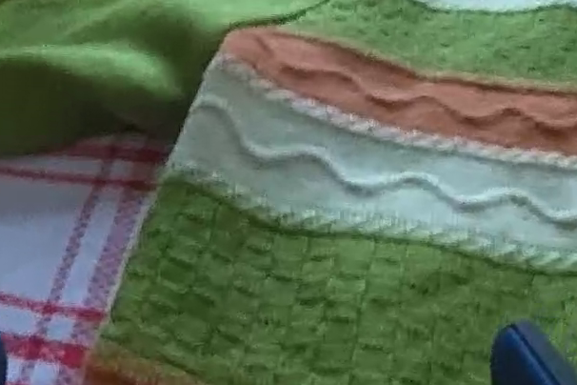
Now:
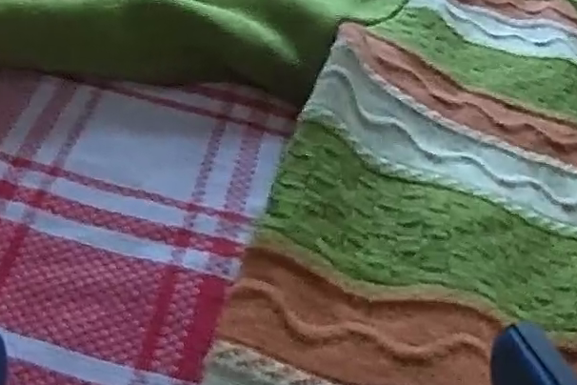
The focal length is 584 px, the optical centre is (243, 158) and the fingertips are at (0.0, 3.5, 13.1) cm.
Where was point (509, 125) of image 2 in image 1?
[482, 116]
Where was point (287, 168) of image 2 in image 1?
[137, 249]
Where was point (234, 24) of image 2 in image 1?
[98, 65]
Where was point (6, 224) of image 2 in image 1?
out of view
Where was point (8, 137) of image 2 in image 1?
out of view
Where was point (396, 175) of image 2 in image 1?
[301, 228]
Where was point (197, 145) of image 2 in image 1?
[66, 224]
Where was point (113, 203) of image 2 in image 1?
out of view
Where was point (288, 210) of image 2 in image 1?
[130, 310]
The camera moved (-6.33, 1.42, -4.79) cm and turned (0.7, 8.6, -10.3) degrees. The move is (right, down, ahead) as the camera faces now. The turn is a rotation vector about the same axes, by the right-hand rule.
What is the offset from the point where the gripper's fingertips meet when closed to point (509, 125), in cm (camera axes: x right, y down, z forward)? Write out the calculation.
Match in image 1: (482, 116)
Lens distortion: too large to triangulate
Depth by eye ≈ 22.5 cm
Right of the camera ≈ 11.1 cm
Down from the camera ≈ -1.4 cm
From the fingertips = (right, down, depth) - fingertips = (11.1, -1.4, 22.5) - (0.0, 3.5, 13.1) = (11.1, -4.9, 9.4) cm
Between the fingers? no
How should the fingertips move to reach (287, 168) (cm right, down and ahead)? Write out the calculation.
Match in image 1: (137, 249)
Lens distortion: small
Corrected for the turn = (137, 249) rotated by (-0.7, -8.6, 10.3) degrees = (27, 231)
Parallax in x = 27 - 287 = -260 px
Pixels from centre = 27 - 243 = -216 px
Depth = (focal length * move right - pixels from centre * move ahead) / parallax = (584 * (-6.33) - (-216) * (-4.79)) / (-260) = (-3696.72 - 1034.64) / (-260) = -4731.36 / (-260) = 18.2 cm
Right of the camera = (x - centre x) * depth / focal length = (287 - 243) * 18.2 / 584 = 1.4 cm
Down from the camera = (y - centre y) * depth / focal length = (168 - 158) * 18.2 / 584 = 0.3 cm
From the fingertips = (right, down, depth) - fingertips = (1.4, 0.3, 18.2) - (0.0, 3.5, 13.1) = (1.4, -3.2, 5.1) cm
Between the fingers? no
